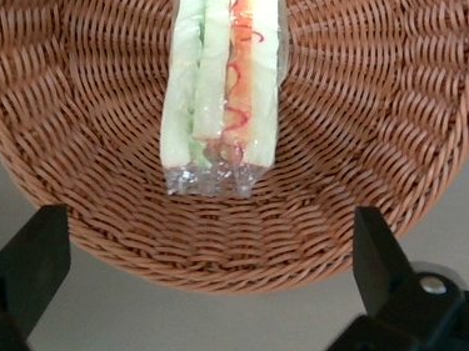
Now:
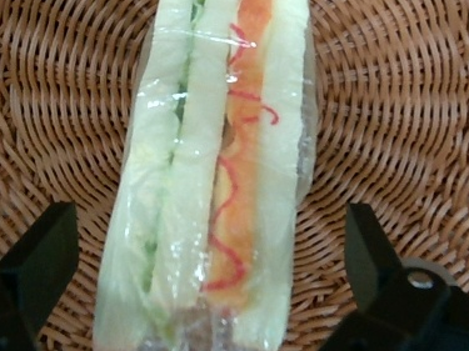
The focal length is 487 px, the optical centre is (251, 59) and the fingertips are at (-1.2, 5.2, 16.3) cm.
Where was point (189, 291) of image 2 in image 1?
[216, 130]
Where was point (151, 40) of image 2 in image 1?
out of view
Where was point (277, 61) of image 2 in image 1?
[261, 5]
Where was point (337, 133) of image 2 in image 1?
[309, 70]
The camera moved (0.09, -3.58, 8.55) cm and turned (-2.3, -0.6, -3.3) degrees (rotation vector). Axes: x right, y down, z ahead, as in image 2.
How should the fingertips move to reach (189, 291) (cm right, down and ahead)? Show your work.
Same point in image 1: (216, 130)
Lens distortion: small
Corrected for the turn = (216, 130) rotated by (2.3, 0.6, 3.3) degrees = (218, 108)
Parallax in y = 108 - 291 = -183 px
Pixels from centre = 108 - 59 = 49 px
Depth = (focal length * move down - pixels from centre * move ahead) / parallax = (487 * (-3.58) - 49 * 8.55) / (-183) = (-1743.46 - 418.95) / (-183) = -2162.41 / (-183) = 11.8 cm
Right of the camera = (x - centre x) * depth / focal length = (189 - 251) * 11.8 / 487 = -1.5 cm
Down from the camera = (y - centre y) * depth / focal length = (291 - 59) * 11.8 / 487 = 5.6 cm
From the fingertips = (right, down, depth) - fingertips = (-1.5, 5.6, 11.8) - (-1.2, 5.2, 16.3) = (-0.3, 0.4, -4.5) cm
Would closing now pinch that exact spot? maybe
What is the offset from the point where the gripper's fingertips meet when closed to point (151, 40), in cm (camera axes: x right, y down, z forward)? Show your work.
Same point in image 1: out of view, so can't triangulate
Estimated depth ~ 15.3 cm
Right of the camera = (x - centre x) * depth / focal length = (151 - 251) * 15.3 / 487 = -3.1 cm
Down from the camera = (y - centre y) * depth / focal length = (40 - 59) * 15.3 / 487 = -0.6 cm
From the fingertips = (right, down, depth) - fingertips = (-3.1, -0.6, 15.3) - (-1.2, 5.2, 16.3) = (-1.9, -5.8, -1.0) cm
Would closing now pinch that exact spot? no
